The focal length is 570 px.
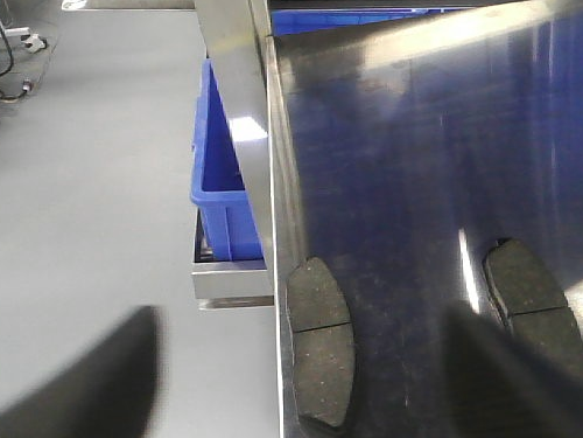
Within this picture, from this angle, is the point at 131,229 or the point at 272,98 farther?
the point at 131,229

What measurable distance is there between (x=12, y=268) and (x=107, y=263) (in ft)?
0.803

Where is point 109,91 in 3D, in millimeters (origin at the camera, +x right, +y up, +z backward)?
(-597, 417, -1890)

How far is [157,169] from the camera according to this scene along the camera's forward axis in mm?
1628

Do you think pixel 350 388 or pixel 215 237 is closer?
pixel 350 388

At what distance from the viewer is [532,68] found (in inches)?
17.81

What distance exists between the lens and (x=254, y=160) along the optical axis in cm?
64.3

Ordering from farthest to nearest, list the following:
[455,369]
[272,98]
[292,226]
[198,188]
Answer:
1. [198,188]
2. [272,98]
3. [292,226]
4. [455,369]

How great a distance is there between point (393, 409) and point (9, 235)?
4.842ft

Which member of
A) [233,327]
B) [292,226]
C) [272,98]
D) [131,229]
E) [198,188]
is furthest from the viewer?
[131,229]

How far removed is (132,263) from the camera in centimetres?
142.7

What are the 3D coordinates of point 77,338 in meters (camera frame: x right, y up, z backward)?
(-0.478, -0.265, -1.316)

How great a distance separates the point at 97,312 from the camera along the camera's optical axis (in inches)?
53.22

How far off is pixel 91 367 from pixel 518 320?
0.844 feet

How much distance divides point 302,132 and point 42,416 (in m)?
0.363

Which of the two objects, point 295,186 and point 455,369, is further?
point 295,186

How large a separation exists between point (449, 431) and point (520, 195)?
16.5 centimetres

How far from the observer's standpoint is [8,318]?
4.496 ft

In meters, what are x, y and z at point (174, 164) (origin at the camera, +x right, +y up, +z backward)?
(-0.332, 0.156, -1.635)

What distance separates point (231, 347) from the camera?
123.5 centimetres

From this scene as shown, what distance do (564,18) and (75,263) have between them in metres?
1.254

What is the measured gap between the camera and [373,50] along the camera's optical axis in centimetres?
49.5

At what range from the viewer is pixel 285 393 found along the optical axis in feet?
0.984
